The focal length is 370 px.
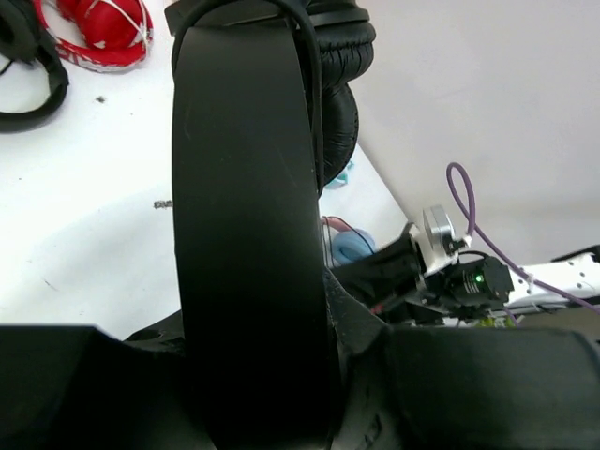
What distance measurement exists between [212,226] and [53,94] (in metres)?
0.504

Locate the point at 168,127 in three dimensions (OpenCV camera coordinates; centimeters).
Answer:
(-20.5, -15.8, 57.1)

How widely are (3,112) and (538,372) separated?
0.518 metres

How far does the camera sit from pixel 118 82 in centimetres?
53.4

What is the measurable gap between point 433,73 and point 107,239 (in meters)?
0.704

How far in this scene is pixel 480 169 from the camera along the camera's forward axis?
0.832 m

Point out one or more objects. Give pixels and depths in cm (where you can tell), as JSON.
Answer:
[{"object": "ear cups", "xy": [342, 66]}, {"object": "headband", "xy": [248, 207], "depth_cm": 5.8}]

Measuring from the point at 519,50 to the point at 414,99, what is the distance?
21.5cm

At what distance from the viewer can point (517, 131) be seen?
75.4cm

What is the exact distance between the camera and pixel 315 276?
6.1cm

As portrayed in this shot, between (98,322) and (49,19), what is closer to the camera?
(98,322)

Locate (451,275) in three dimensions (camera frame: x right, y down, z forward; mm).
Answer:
(203, 63, 492)

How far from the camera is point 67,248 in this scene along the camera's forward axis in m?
0.422

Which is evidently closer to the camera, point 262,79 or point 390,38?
point 262,79

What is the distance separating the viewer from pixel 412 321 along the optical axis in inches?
27.86

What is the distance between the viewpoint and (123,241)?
1.532ft

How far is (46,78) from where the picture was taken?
0.464 meters

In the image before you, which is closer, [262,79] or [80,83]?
[262,79]
